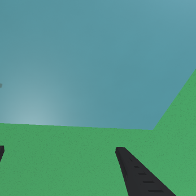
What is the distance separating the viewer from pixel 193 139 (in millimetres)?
311

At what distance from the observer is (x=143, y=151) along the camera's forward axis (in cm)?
30.7

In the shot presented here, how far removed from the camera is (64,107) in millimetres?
211

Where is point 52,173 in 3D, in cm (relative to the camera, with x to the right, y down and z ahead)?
(-6.6, 10.8, 30.0)

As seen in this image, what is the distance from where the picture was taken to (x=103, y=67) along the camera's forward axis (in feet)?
0.621

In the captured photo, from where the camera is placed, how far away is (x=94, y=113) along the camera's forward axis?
0.748 feet

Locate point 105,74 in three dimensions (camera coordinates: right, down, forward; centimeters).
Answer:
(0.6, -2.2, 19.5)

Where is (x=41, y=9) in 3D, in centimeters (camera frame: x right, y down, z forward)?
(-4.0, -6.3, 14.1)

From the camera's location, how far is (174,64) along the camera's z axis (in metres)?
0.206

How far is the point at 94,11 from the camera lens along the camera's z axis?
5.97 inches

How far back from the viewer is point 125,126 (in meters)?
0.255

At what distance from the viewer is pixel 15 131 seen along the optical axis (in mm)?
224
